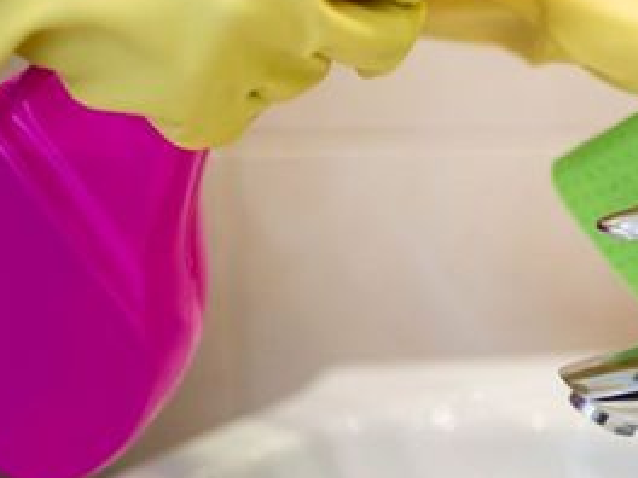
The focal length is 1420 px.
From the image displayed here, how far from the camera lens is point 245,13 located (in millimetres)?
367

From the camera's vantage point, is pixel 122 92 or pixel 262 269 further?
pixel 262 269

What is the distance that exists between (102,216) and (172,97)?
4.0 inches

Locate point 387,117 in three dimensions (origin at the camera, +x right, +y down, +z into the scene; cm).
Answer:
(4, -6, 76)

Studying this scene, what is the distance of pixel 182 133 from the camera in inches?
15.6

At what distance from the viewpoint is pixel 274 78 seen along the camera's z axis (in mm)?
390

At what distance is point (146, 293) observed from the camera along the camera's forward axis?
0.49 meters

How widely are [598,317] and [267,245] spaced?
7.2 inches

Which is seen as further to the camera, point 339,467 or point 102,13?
point 339,467

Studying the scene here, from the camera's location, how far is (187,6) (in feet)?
1.20

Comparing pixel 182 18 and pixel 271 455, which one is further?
pixel 271 455

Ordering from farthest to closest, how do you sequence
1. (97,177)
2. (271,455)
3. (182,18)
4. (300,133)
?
(300,133) > (271,455) > (97,177) > (182,18)

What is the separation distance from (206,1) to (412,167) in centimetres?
40

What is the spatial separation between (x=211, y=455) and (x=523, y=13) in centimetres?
27

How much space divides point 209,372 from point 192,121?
0.42 m

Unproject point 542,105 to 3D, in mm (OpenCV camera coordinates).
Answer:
(118, -71, 745)

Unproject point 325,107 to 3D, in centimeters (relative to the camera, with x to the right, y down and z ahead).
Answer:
(0, -7, 75)

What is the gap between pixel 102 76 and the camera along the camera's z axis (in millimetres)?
385

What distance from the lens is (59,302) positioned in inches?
18.9

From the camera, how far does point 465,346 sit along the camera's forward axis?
0.78 meters

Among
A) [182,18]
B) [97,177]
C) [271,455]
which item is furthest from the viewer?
[271,455]

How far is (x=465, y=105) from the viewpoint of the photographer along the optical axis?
75cm

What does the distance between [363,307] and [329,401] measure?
10 centimetres
